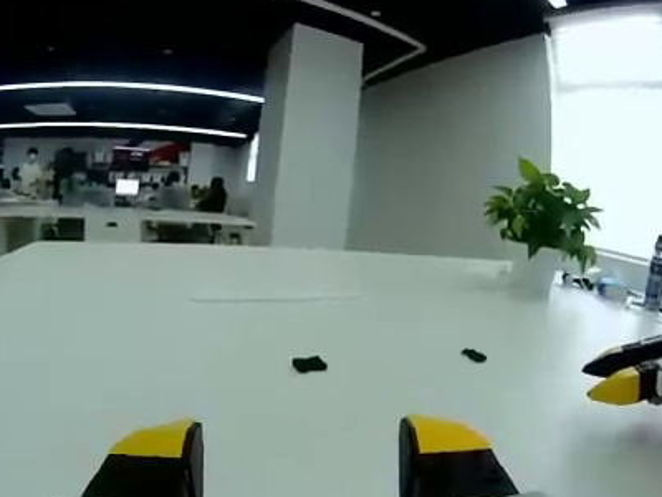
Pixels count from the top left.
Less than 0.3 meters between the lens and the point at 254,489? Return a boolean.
True
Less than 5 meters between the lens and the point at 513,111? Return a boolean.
True
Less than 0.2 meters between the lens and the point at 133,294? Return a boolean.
False
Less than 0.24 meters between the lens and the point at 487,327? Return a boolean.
False
